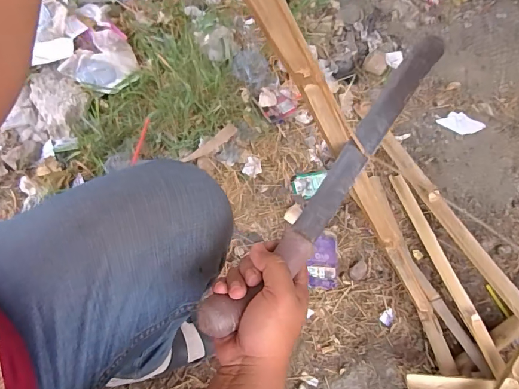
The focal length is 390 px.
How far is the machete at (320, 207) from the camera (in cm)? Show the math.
Opposite edges: (444, 46), (204, 335)
Real size ~ 38.0 cm
Apparent size = sqrt((444 - 204)**2 + (335 - 46)**2) = 376 px
Distance = focal length * real size / apparent size = 390 * 38.0 / 376 = 39.4 cm
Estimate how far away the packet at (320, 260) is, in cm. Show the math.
Opposite edges: (327, 231), (324, 290)
Real size ~ 12.8 cm
Apparent size = sqrt((327 - 324)**2 + (290 - 231)**2) = 59 px
Distance = focal length * real size / apparent size = 390 * 12.8 / 59 = 84.6 cm
